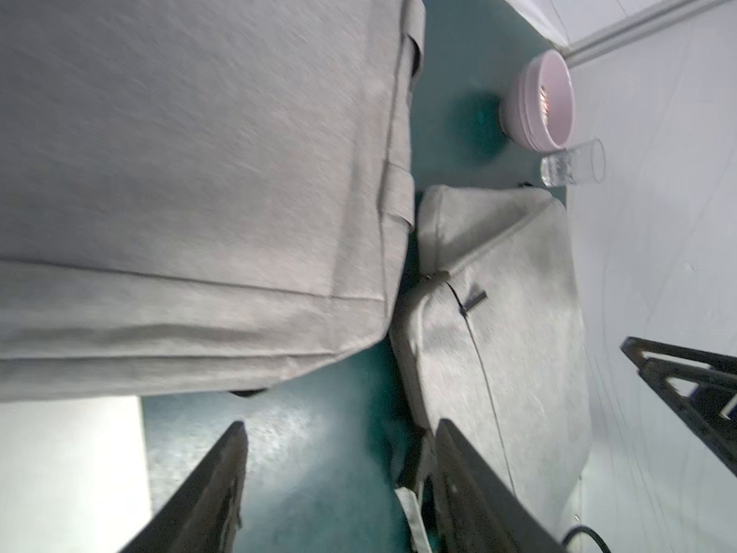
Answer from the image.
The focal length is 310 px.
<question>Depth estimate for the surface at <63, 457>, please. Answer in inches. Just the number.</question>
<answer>5.8</answer>
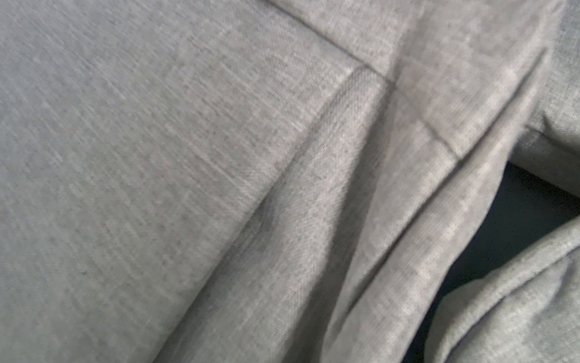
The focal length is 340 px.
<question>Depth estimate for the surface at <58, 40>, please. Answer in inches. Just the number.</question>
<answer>4.8</answer>
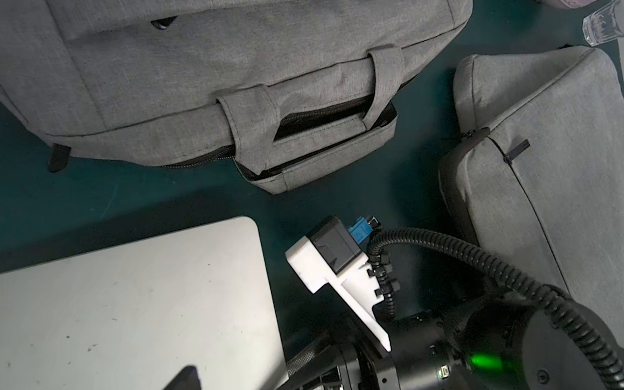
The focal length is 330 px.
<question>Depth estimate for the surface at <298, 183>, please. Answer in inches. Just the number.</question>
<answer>10.6</answer>
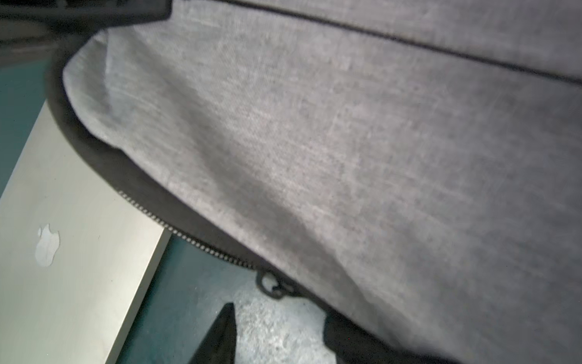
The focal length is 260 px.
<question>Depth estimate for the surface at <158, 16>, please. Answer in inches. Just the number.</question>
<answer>3.7</answer>
